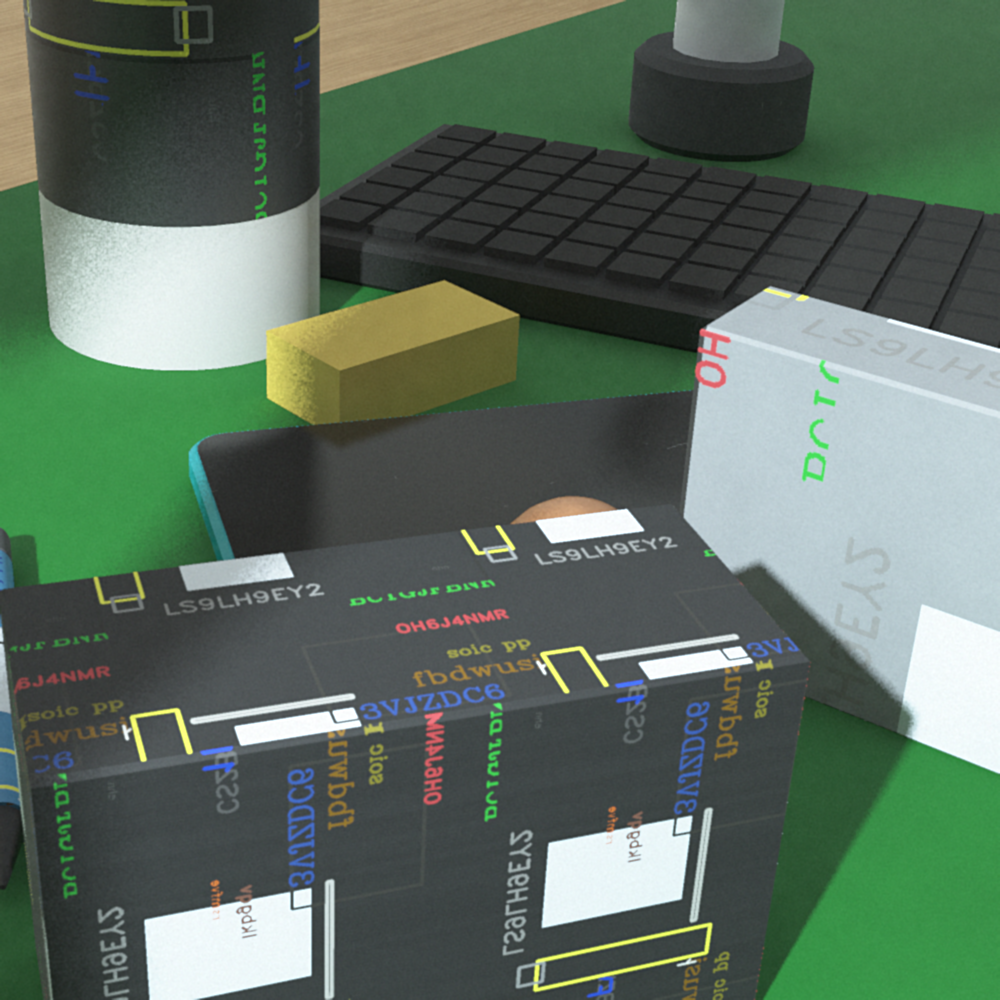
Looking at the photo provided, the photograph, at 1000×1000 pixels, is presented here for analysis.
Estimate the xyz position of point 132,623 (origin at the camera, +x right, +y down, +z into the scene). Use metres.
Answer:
(-0.049, 0.016, 0.227)

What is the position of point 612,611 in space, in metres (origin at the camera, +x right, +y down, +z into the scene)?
(0.016, 0.015, 0.235)

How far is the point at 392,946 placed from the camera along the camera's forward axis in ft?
0.75

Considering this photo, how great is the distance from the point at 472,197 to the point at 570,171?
0.04 m

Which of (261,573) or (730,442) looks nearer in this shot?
(261,573)

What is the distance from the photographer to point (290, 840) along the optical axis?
213 millimetres

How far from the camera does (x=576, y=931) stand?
238 mm

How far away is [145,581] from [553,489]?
0.17 m

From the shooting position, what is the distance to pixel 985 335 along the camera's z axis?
1.510ft

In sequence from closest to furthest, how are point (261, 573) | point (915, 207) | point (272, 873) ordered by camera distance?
point (272, 873)
point (261, 573)
point (915, 207)

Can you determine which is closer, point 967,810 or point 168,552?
point 967,810

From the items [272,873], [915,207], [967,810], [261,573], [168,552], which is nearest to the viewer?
[272,873]

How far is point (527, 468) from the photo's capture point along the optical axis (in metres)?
0.40

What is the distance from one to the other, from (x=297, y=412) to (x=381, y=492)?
6.0 cm

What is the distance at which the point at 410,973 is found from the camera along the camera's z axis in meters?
0.23

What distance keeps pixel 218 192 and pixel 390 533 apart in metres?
0.12

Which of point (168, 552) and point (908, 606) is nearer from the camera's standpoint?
point (908, 606)

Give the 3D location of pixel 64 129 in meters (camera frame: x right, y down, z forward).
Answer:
(-0.110, -0.094, 0.432)

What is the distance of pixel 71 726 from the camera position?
0.21 m

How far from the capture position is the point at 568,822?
0.23 metres

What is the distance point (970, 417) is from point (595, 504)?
7.5 cm

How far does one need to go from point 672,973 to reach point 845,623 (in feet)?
0.32

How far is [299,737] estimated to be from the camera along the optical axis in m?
0.21
